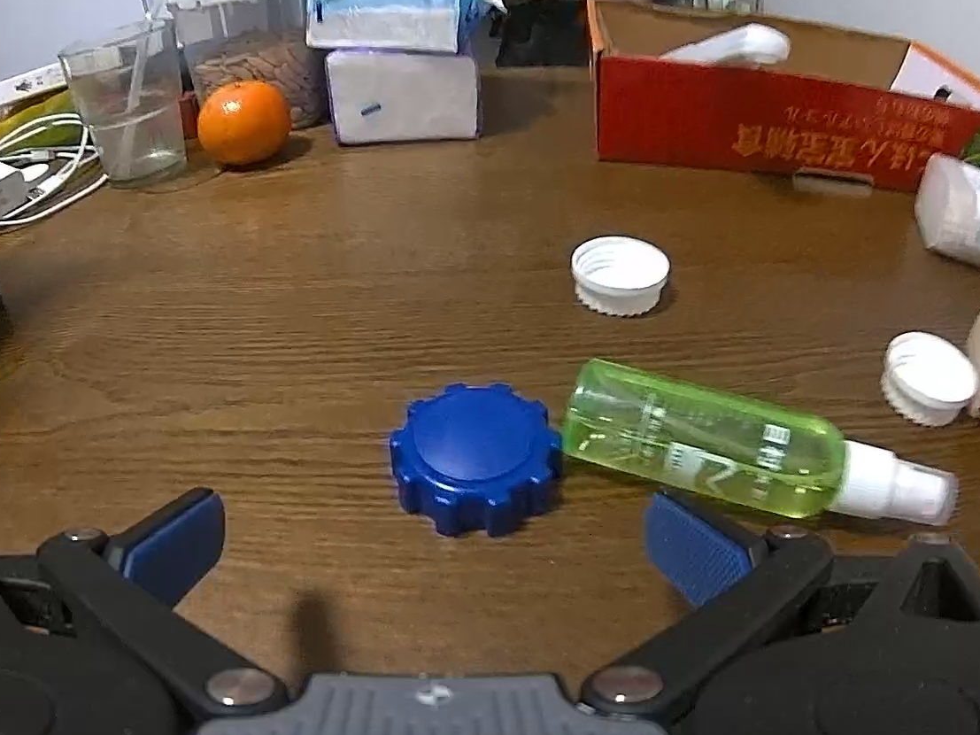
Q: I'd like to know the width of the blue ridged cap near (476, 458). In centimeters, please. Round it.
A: 5 centimeters
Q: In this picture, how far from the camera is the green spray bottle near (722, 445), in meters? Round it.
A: 0.18 meters
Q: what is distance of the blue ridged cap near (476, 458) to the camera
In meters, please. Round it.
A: 0.19 meters
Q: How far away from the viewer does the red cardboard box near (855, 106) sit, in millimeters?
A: 333 millimeters
